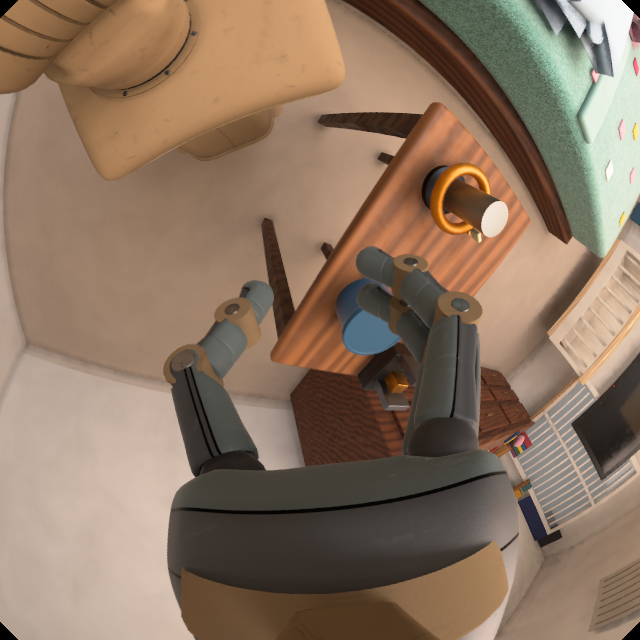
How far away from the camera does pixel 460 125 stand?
30.3 cm

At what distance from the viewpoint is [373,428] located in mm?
1237

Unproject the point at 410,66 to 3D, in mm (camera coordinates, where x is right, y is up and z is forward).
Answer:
(392, 1098, 723)

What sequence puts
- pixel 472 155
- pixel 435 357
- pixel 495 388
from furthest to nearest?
pixel 495 388, pixel 472 155, pixel 435 357

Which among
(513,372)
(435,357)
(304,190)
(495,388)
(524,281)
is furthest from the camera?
(513,372)

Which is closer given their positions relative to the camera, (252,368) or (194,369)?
(194,369)

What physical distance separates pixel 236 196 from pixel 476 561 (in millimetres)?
1196

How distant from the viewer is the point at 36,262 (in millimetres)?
818

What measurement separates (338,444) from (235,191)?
4.657 ft

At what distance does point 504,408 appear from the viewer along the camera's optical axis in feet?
7.091

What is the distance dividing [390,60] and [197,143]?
0.923 m

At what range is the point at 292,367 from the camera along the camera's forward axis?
1.867 metres

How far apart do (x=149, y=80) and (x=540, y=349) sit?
451.7 cm

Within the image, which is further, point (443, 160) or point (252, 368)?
point (252, 368)

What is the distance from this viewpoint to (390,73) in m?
0.745

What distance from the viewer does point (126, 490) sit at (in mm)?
985

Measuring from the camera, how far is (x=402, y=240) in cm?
43.7

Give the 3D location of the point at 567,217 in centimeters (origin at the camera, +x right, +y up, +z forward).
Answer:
(169.1, 70.0, 114.7)

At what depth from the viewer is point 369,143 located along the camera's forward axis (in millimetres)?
968

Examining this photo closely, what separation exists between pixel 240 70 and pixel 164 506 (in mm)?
1757

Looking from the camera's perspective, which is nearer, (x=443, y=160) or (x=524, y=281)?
(x=443, y=160)

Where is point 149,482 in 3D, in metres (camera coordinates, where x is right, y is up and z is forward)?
(-0.987, -0.941, 1.107)

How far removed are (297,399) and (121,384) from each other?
4.325ft
